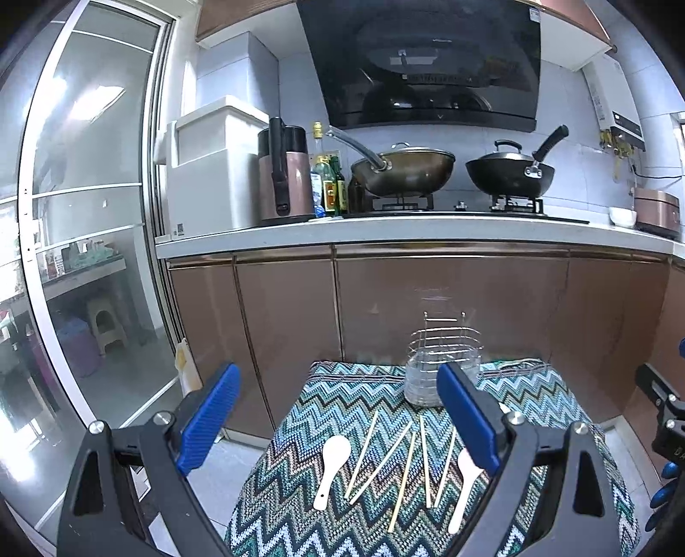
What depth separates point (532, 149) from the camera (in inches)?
31.58

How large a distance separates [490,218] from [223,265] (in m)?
0.64

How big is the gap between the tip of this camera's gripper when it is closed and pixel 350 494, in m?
0.30

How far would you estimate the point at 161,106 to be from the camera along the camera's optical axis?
67.5 cm

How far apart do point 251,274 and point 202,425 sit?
57.6cm

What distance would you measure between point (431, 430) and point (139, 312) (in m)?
1.03

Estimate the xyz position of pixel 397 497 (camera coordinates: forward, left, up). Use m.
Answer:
(0.275, -0.081, -0.290)

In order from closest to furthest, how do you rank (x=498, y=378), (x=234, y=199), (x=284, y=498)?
1. (x=284, y=498)
2. (x=498, y=378)
3. (x=234, y=199)

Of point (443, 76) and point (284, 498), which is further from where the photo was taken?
point (443, 76)

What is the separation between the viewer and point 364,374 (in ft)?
1.91

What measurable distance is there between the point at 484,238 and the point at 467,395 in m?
0.48

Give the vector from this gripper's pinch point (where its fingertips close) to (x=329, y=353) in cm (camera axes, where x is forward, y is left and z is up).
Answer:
(51.2, 2.4, -12.7)

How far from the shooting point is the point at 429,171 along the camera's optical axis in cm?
65.4

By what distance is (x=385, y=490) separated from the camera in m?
0.29

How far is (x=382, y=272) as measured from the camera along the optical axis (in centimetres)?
55.0

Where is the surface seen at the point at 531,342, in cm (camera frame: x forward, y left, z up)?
(52.0, -48.4, -13.6)

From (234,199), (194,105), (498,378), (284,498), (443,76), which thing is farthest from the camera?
(194,105)

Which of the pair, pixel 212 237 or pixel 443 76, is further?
pixel 443 76

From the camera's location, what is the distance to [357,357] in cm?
63.0

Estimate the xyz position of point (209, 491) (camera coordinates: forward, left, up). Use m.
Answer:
(0.648, 0.465, -0.729)

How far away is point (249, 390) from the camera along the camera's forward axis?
0.75m

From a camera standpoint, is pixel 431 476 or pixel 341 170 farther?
pixel 341 170

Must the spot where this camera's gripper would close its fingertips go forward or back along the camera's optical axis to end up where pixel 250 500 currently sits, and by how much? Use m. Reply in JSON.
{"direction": "forward", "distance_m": 0.138}

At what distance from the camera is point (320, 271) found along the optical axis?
1.902 ft

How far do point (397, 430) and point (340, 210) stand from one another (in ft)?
2.65

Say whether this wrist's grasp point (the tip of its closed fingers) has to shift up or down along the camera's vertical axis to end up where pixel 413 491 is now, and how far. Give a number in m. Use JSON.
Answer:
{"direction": "down", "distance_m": 0.253}

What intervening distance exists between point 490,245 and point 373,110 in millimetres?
753
